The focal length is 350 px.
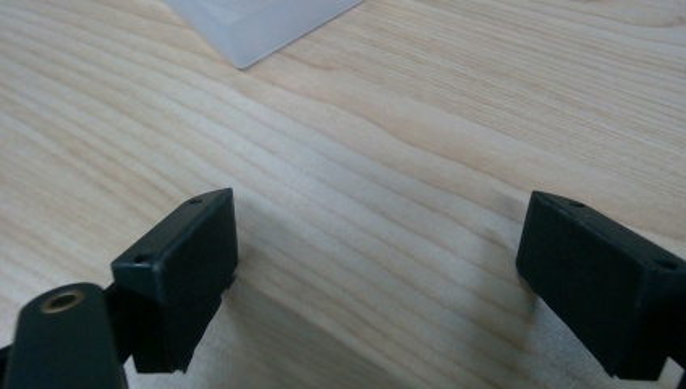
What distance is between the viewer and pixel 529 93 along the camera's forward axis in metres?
0.133

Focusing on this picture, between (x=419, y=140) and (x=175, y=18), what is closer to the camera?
(x=419, y=140)

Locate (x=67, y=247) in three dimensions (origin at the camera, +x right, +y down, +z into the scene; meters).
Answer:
(-0.082, 0.016, 0.103)

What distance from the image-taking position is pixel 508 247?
0.105 m

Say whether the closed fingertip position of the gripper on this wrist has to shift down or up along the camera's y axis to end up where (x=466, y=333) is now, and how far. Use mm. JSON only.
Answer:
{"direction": "down", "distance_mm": 30}

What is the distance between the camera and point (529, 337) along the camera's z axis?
0.093m

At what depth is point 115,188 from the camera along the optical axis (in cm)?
11.3

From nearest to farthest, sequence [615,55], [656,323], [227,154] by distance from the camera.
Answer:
1. [656,323]
2. [227,154]
3. [615,55]

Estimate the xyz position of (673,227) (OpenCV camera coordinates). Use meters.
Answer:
(0.102, 0.010, 0.108)

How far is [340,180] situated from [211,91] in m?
0.062

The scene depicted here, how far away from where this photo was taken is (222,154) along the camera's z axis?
11.9cm

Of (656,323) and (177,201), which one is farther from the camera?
(177,201)

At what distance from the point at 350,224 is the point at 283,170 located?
2.9cm

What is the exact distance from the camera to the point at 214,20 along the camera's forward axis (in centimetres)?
15.1

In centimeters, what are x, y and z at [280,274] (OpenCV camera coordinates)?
(-1.8, 2.3, 10.1)

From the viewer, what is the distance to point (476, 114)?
12.8 centimetres

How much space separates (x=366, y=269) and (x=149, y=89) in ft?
0.347

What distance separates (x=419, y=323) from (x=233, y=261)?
0.174ft

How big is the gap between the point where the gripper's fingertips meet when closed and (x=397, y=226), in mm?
10

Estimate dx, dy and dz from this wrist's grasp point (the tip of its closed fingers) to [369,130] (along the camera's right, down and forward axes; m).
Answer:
(0.001, -0.029, 0.012)

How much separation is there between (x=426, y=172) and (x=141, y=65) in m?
0.118

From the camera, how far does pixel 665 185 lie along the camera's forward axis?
0.114 meters

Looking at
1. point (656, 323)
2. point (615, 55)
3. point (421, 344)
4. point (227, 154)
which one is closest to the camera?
point (656, 323)

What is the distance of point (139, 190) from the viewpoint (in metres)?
0.112

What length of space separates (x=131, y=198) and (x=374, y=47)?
10.6 centimetres

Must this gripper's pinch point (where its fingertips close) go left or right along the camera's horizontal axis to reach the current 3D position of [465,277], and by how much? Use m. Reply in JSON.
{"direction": "right", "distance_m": 0.026}

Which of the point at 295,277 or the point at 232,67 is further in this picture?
the point at 232,67
